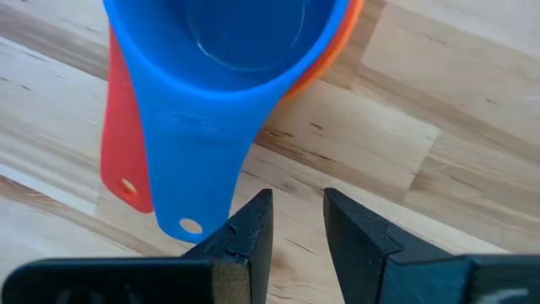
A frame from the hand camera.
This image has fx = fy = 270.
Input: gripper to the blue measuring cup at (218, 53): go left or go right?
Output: left
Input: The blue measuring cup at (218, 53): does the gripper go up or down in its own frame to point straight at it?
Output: up
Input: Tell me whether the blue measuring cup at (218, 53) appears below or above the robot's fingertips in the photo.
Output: above
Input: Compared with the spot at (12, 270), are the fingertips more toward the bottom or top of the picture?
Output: top
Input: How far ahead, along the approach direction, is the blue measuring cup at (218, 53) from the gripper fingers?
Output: 1.8 in
